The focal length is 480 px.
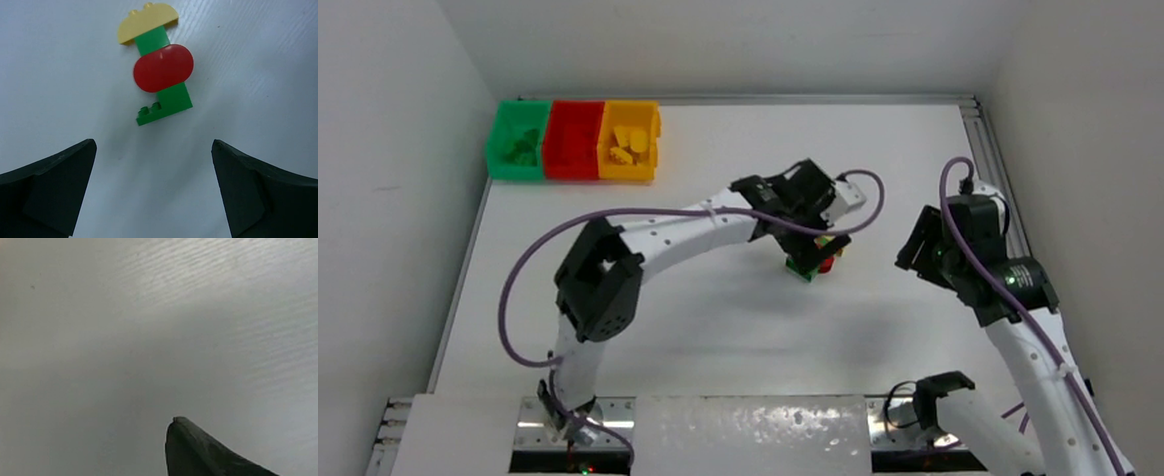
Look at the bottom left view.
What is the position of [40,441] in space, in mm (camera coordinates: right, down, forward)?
(-88, 63, 344)

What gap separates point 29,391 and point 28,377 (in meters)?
0.011

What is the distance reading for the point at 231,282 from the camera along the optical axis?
321 mm

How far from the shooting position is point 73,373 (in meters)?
0.335

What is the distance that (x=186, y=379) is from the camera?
331 millimetres

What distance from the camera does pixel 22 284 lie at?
1.078 feet

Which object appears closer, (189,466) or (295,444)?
(189,466)

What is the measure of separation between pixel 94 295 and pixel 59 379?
0.215 ft

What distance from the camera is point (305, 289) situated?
31.9 centimetres

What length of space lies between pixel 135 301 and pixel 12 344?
3.74 inches

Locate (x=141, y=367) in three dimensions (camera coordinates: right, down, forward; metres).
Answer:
(-0.013, 0.007, 0.332)

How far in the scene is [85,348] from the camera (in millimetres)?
332

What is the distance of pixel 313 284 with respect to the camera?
1.045 ft

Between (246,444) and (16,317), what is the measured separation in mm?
183

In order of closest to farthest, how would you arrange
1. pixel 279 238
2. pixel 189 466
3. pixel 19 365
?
pixel 189 466, pixel 279 238, pixel 19 365

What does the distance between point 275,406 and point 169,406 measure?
70 millimetres

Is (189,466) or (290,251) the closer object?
(189,466)

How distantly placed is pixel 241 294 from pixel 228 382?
6.0 centimetres

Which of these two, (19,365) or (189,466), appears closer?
(189,466)

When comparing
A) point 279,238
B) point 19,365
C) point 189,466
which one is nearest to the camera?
point 189,466

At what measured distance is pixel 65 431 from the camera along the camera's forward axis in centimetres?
34.2

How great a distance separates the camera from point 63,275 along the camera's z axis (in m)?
0.326

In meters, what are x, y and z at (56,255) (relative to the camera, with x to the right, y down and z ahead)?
(-0.072, -0.071, 0.325)
